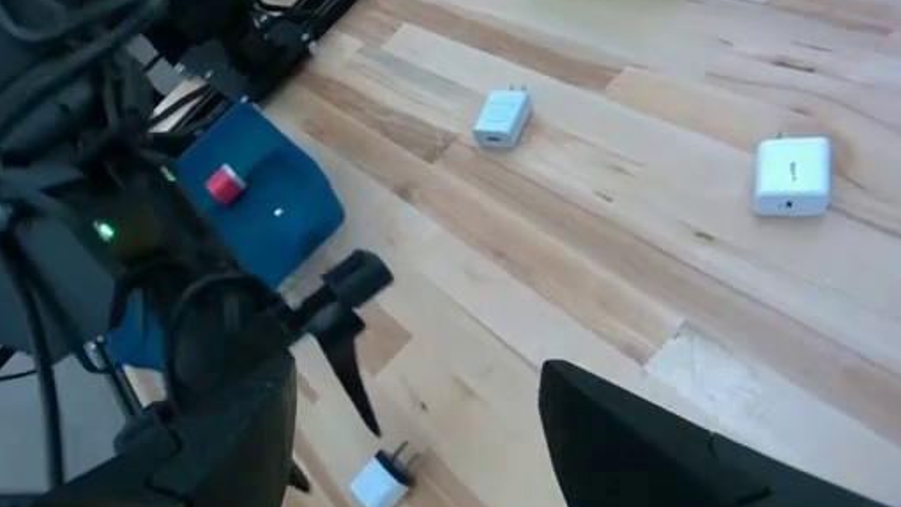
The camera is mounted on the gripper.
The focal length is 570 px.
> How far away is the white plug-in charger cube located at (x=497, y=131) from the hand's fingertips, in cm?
43
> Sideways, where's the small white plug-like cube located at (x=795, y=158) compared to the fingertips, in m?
right by 0.27
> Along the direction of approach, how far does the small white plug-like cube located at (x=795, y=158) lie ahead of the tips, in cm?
28
